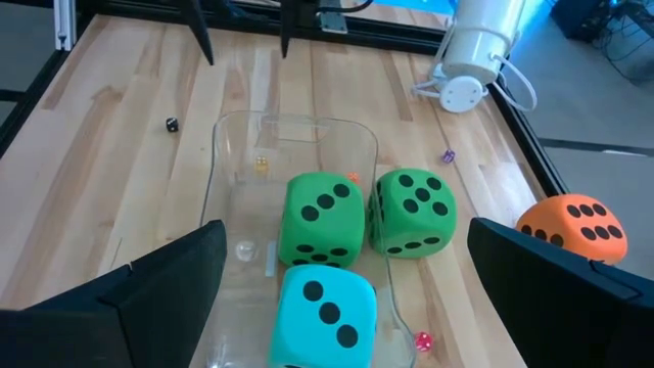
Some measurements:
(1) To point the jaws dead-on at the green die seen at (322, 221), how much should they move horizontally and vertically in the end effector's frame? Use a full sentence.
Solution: It's 1.3 cm to the left and 8.5 cm down in the gripper's frame.
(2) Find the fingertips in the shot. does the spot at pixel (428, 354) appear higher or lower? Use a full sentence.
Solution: The spot at pixel (428, 354) is lower in the shot.
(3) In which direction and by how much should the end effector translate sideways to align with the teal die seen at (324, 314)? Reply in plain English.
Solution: 1.1 cm to the left to line up with the teal die seen at (324, 314).
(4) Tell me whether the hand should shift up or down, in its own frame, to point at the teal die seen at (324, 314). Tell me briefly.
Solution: The gripper should go down.
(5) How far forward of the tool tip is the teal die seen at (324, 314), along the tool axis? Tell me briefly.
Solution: I'd say 11.3 cm.
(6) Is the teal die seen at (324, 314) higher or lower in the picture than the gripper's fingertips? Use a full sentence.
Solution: The teal die seen at (324, 314) is lower in the picture.
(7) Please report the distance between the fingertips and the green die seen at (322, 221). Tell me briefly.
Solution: 20.2 cm away.
